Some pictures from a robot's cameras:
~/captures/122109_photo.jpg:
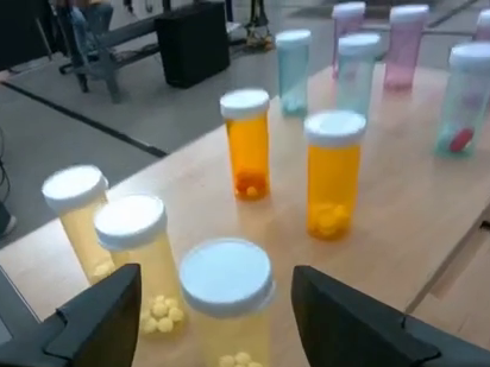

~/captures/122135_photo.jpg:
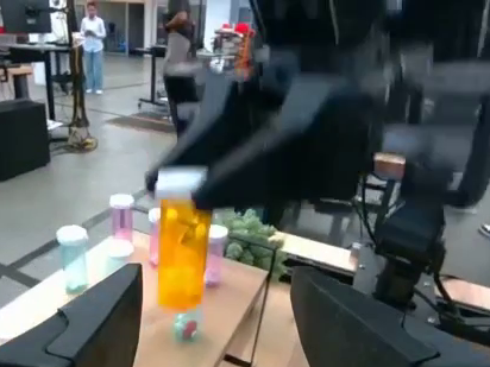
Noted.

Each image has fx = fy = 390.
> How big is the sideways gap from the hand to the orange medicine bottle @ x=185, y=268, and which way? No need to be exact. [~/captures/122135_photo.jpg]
12 millimeters left
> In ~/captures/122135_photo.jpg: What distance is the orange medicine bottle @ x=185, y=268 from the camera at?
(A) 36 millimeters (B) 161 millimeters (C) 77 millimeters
B
